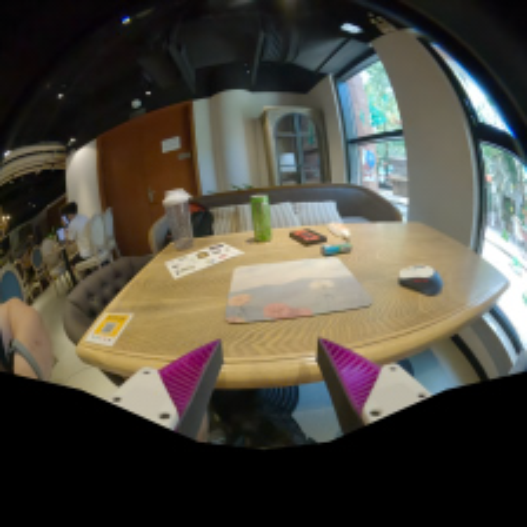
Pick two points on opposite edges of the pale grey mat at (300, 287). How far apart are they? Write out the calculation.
True size ≈ 26.4 cm
Edge pixels: (229, 295), (358, 282)
Apparent size = √((358 − 229)² + (295 − 282)²) = 130 px
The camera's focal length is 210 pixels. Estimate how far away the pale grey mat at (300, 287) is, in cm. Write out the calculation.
Distance = focal length × true size / apparent size = 210 × 26.4 / 130 = 42.6 cm
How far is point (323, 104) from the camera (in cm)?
224.1
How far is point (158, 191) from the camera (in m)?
2.90
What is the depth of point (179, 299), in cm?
40.6
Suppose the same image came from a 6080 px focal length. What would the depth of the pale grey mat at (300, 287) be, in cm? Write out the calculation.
Distance = focal length × true size / apparent size = 6080 × 26.4 / 130 = 1234.7 cm
